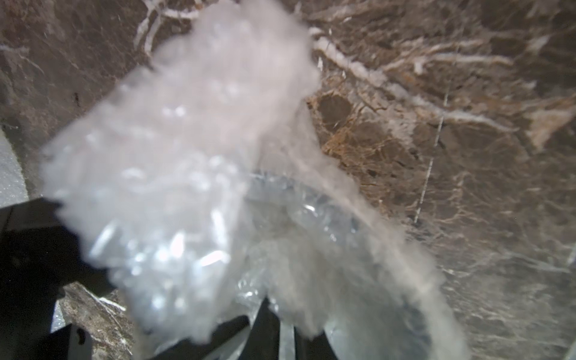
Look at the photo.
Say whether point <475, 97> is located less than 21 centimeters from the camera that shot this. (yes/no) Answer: Yes
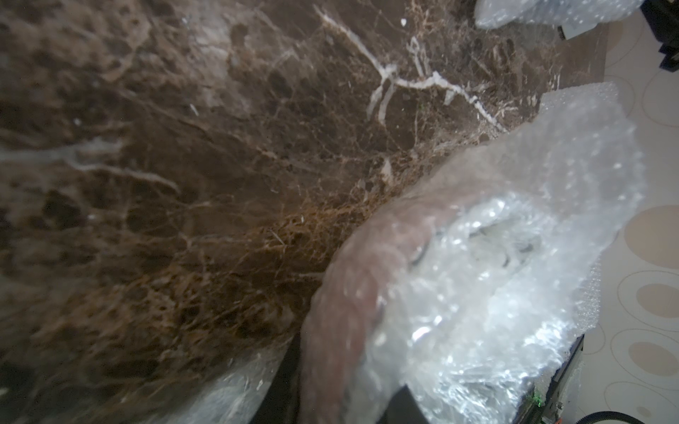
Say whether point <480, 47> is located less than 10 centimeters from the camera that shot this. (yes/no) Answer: No
